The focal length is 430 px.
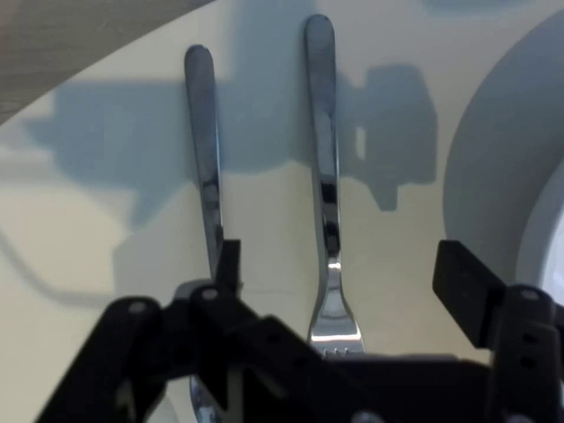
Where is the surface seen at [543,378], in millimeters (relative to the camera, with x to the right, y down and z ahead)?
(49, 31, 83)

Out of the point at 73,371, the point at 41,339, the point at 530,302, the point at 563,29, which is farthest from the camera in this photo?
the point at 41,339

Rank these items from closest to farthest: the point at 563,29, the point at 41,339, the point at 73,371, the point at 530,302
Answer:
the point at 73,371
the point at 530,302
the point at 563,29
the point at 41,339

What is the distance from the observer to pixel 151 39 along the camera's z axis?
0.646ft

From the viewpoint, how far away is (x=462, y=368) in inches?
3.75

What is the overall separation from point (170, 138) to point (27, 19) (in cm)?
90.7

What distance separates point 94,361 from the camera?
0.090 m

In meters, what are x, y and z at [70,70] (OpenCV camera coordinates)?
(-0.453, -0.303, 0.900)

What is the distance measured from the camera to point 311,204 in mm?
210

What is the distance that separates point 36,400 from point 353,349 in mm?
173

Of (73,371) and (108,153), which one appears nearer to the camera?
(73,371)

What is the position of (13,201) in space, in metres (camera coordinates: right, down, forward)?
(-0.134, -0.005, 0.208)

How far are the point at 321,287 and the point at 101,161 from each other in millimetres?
125

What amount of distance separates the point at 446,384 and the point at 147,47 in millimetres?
182

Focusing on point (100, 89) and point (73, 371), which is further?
point (100, 89)

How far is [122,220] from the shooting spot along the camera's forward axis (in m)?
0.211

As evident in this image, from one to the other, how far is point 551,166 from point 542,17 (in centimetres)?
6.6

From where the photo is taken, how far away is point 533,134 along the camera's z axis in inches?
8.06

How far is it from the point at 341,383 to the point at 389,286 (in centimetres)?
14.5

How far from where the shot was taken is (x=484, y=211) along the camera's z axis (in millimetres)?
211

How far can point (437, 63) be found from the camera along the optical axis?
20.0cm

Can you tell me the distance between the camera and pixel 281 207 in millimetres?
210
